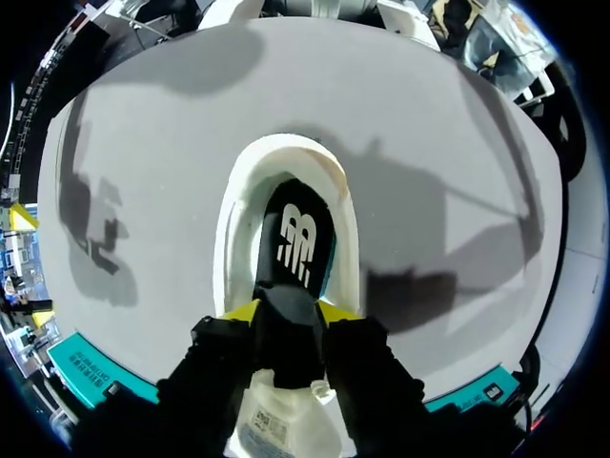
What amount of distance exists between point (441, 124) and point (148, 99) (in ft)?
1.266

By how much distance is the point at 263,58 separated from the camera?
0.173m

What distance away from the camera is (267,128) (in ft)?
0.598

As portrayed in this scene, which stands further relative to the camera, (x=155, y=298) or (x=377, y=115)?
(x=155, y=298)

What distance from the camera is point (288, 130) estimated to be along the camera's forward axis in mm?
182

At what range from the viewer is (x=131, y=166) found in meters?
0.188

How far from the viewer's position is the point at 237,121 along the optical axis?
0.597 feet

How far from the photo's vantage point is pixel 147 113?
18.1 cm

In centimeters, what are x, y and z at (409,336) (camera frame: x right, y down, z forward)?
(14.3, 13.8, 19.9)

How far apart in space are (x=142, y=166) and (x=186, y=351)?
250 millimetres

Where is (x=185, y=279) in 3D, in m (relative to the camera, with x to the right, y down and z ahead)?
(-0.125, 0.058, 0.198)

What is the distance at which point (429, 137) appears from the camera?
0.178m

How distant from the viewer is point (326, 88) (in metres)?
0.176

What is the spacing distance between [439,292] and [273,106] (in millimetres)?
287

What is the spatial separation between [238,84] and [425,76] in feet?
0.783

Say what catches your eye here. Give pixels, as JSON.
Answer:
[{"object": "tongue", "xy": [272, 426]}, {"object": "shoe", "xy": [238, 210]}, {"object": "black insole", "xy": [294, 239]}]
